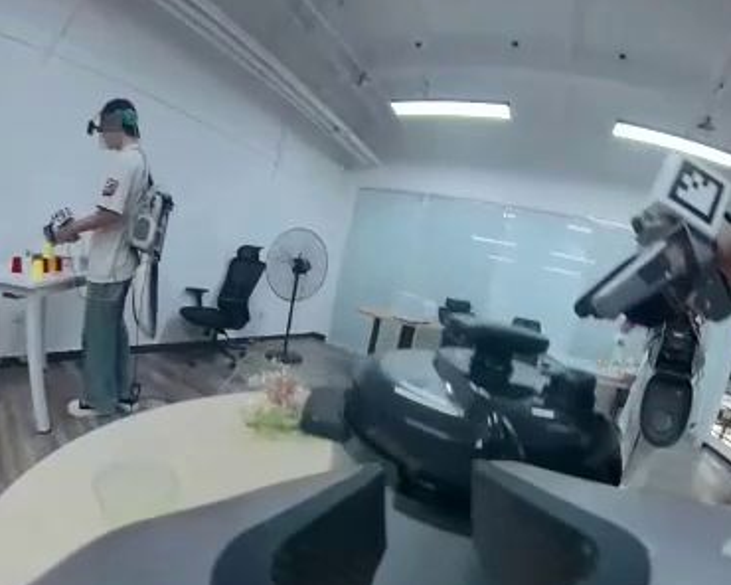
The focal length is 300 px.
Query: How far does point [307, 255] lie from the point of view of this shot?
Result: 3440 mm
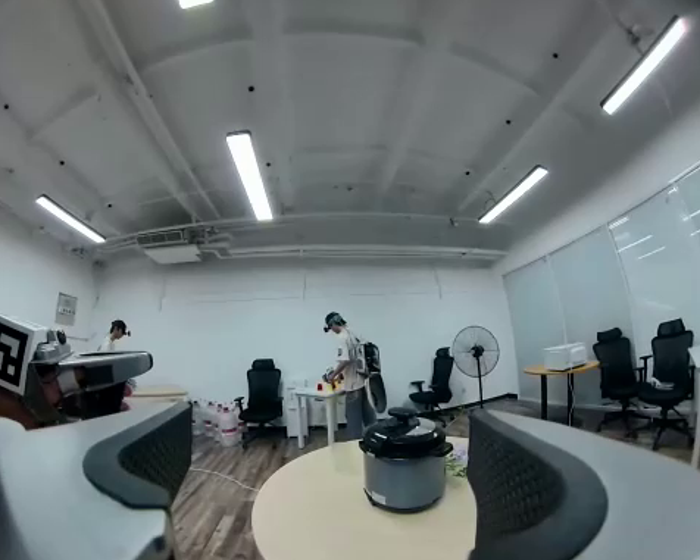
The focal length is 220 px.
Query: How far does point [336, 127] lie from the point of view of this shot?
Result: 2604 mm
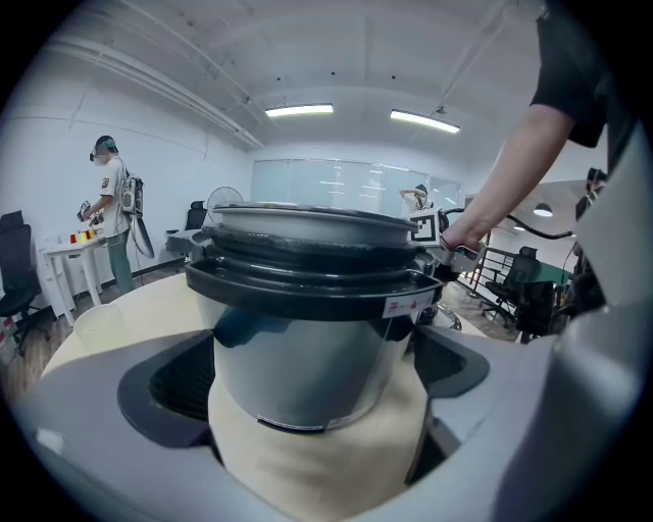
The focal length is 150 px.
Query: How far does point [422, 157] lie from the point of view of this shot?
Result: 2951 mm
